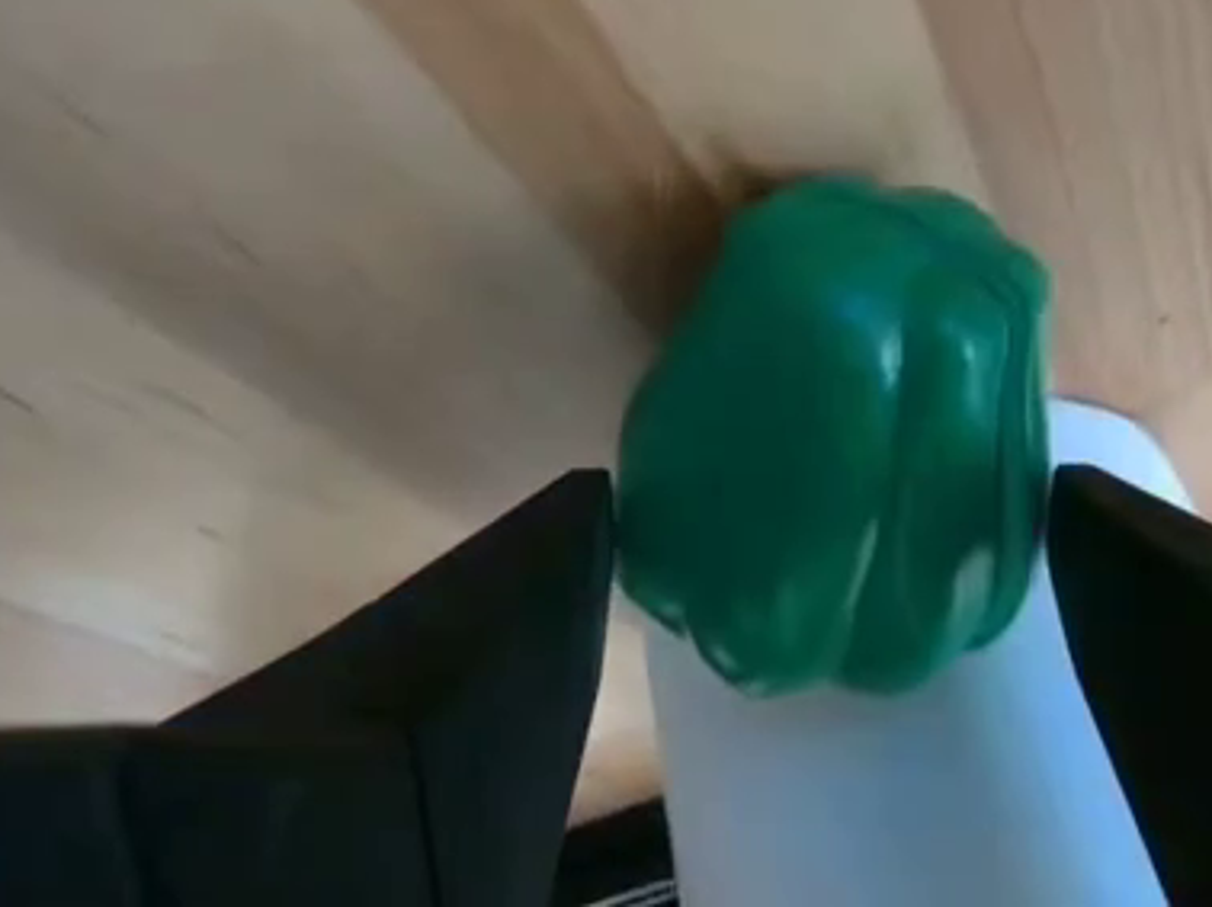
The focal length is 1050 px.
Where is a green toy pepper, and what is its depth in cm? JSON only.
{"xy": [835, 472], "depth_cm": 9.8}
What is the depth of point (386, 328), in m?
0.121
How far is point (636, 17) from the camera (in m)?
0.097
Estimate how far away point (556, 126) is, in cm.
10.5
